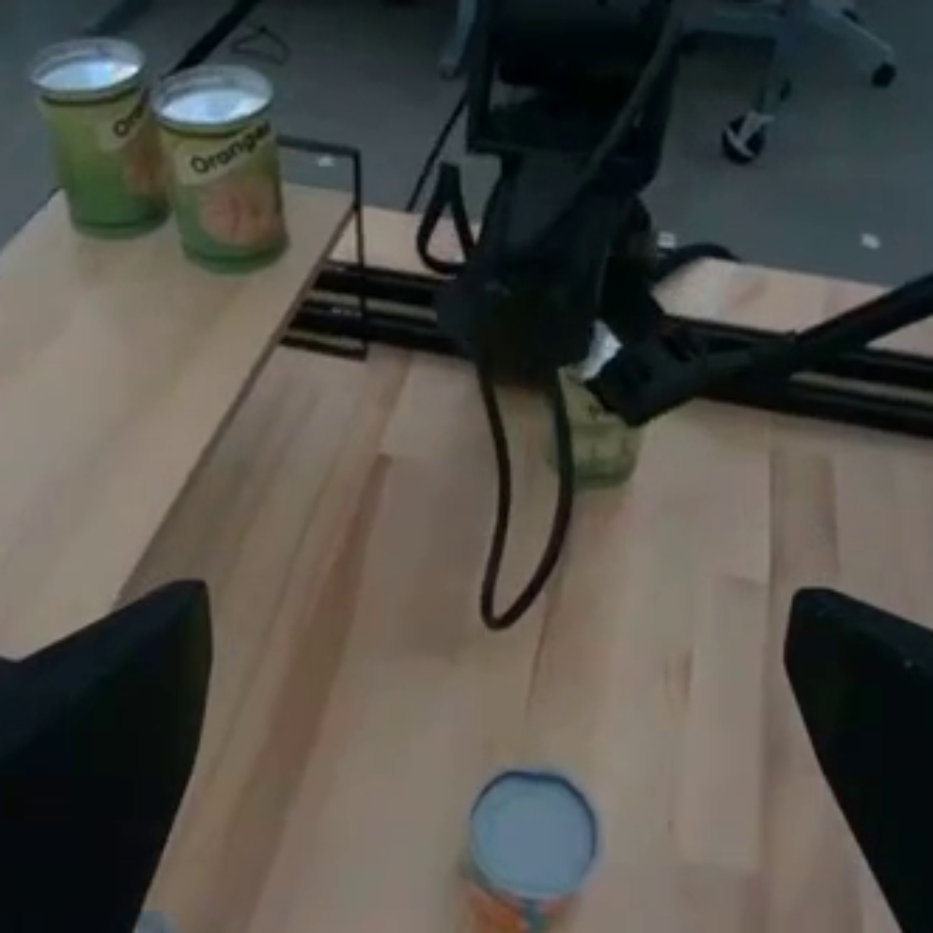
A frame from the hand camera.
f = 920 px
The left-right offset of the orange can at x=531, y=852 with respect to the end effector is 0.033 metres to the right.
